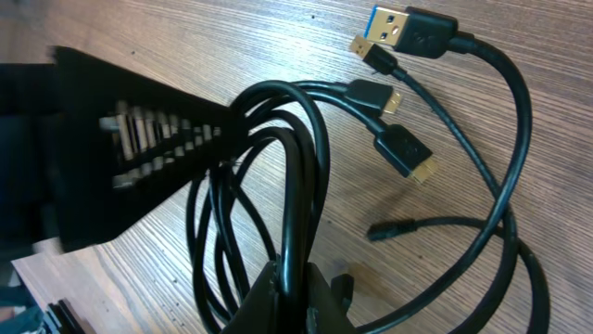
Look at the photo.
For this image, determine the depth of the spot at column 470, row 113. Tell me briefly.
Estimated at 21.4 cm.
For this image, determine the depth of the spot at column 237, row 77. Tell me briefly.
Estimated at 31.4 cm.
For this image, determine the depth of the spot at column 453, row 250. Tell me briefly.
Estimated at 21.6 cm.
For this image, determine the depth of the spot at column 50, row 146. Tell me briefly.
Estimated at 9.4 cm.
